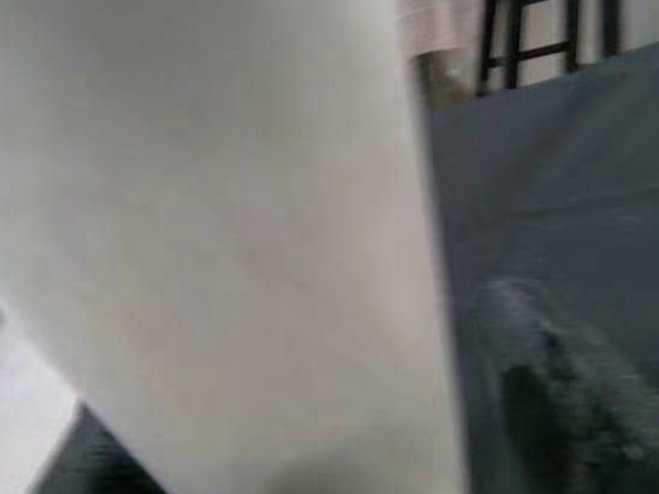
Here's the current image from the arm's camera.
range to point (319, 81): 4.4 cm
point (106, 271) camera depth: 4.8 cm
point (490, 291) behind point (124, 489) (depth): 3.4 cm
